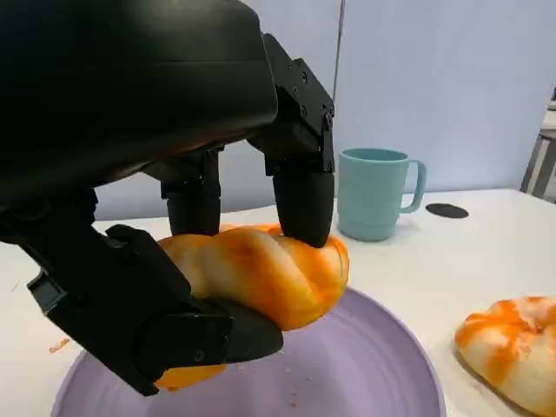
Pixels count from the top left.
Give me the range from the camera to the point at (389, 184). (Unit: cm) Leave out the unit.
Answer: 36.7
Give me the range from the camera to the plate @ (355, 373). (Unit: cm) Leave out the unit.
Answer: 21.3
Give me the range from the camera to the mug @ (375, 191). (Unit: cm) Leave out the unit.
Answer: 37.0
